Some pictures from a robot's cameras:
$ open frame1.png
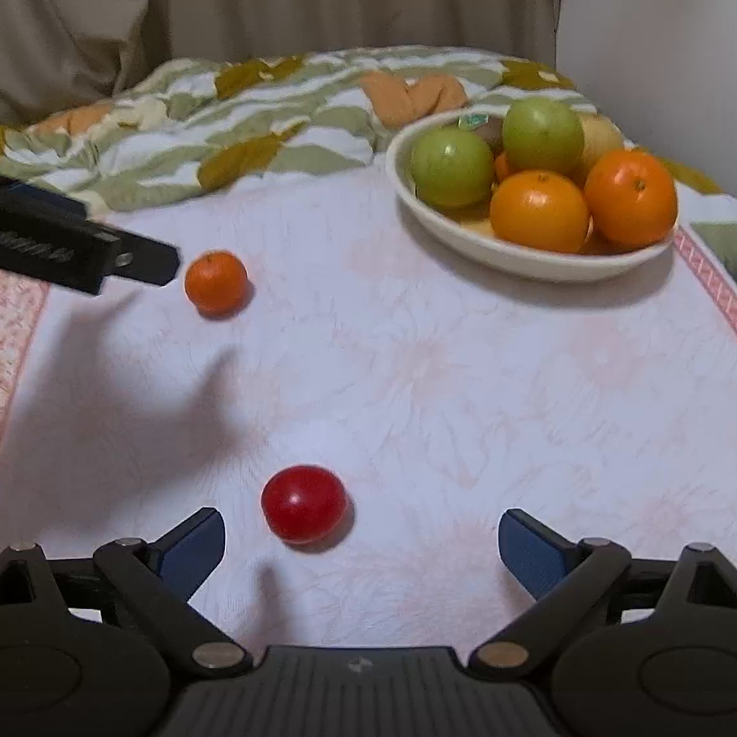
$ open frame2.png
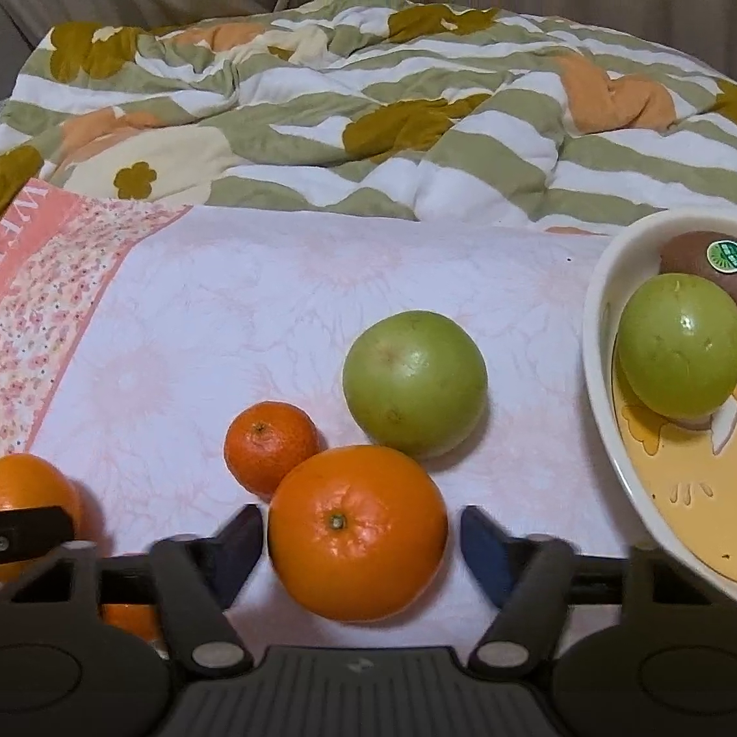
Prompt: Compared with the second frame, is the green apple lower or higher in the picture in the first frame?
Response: higher

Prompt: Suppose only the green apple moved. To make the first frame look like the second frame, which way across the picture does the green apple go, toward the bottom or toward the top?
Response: toward the bottom

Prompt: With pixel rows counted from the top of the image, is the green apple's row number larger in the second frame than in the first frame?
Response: yes

